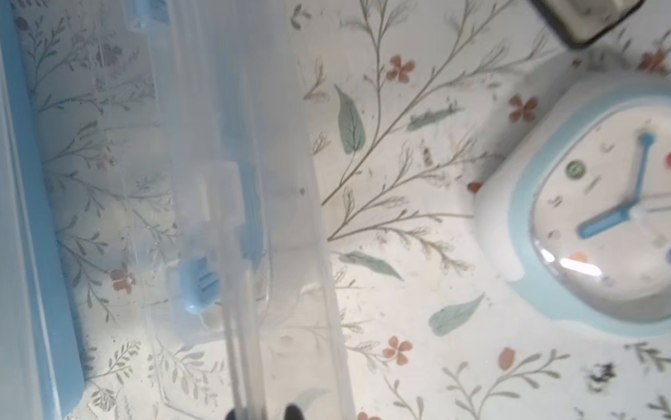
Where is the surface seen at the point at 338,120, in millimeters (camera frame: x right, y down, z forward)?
(0, -46, 226)

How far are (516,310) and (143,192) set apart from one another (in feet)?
0.699

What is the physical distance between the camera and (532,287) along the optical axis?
0.199 meters

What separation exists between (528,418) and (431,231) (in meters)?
0.103

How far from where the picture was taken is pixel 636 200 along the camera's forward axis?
0.195m

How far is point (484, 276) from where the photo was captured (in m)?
0.231

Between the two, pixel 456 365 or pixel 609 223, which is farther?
pixel 456 365

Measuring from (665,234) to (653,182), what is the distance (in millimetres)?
21

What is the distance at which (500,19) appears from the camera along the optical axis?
0.719ft

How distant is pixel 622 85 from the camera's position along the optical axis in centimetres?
18.8

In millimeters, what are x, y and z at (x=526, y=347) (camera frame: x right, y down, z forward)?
(95, 65, 234)

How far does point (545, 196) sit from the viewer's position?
7.84 inches

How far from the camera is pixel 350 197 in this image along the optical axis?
0.229 metres

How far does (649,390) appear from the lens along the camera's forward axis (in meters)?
0.234

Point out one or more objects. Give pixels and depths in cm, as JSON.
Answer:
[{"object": "clock", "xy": [635, 207], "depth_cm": 19.2}]

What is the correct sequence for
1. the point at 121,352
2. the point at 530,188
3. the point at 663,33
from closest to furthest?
the point at 530,188 → the point at 663,33 → the point at 121,352

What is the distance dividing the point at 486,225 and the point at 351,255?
6.8 centimetres

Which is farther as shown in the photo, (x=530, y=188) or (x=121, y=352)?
(x=121, y=352)
